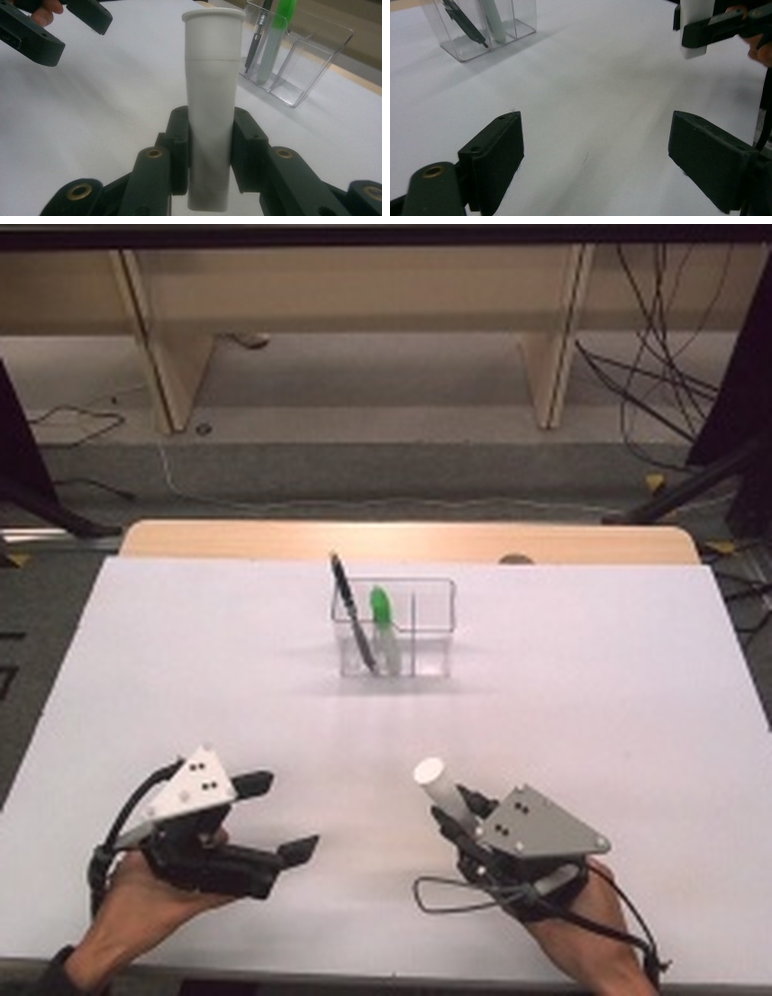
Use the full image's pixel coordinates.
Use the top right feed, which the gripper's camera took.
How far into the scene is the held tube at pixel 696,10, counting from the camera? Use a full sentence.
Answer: The distance from the camera to the held tube at pixel 696,10 is 164 millimeters.
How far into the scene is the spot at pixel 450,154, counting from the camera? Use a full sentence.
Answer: The distance from the camera to the spot at pixel 450,154 is 164 millimeters.
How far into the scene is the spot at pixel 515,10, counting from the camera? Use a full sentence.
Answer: The distance from the camera to the spot at pixel 515,10 is 260 millimeters.
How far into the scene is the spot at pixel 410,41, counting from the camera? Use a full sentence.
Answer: The distance from the camera to the spot at pixel 410,41 is 261 millimeters.
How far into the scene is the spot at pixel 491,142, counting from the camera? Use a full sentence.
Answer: The distance from the camera to the spot at pixel 491,142 is 69 millimeters.
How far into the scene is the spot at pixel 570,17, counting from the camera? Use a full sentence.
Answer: The distance from the camera to the spot at pixel 570,17 is 361 millimeters.
